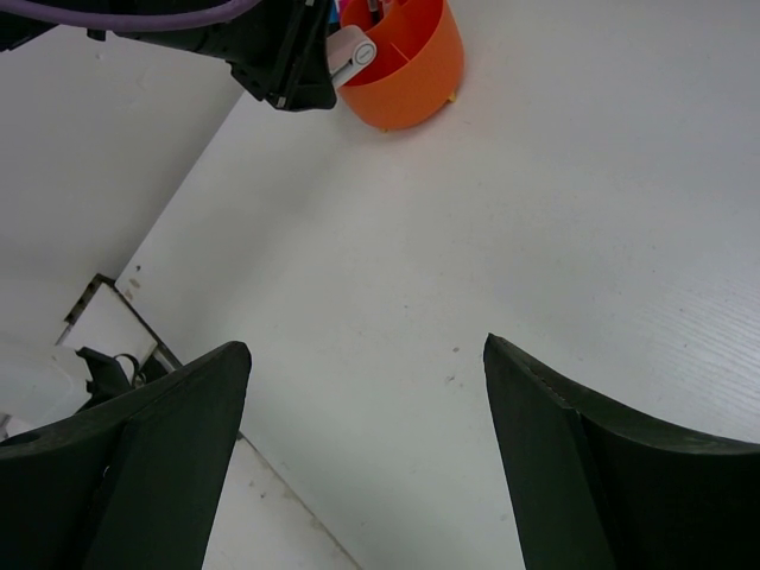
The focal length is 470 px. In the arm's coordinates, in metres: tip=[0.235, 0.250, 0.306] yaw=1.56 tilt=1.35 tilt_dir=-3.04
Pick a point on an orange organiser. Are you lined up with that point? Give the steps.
Orange organiser: pixel (416, 71)
Going straight down, the gripper lands at: (535, 445)
Gap right in the picture: about -0.045 m
Gap up in the picture: about 0.348 m
Picture right, in the arm's axes = (cos(yaw), sin(yaw)) = (cos(1.56), sin(1.56)) = (0.011, 1.000)
Picture up, in the arm's axes = (-sin(yaw), cos(yaw)) = (-1.000, 0.011)
Move = gap right * picture right + gap up * picture up = -0.045 * (0.011, 1.000) + 0.348 * (-1.000, 0.011) = (-0.348, -0.041) m
Target = tip + move = (0.235, 0.250) + (-0.348, -0.041) = (-0.113, 0.209) m
Distance to move = sqrt((-0.348)^2 + (-0.041)^2) = 0.350 m
Lined up (within 0.02 m)? 0.350 >= 0.02, so no
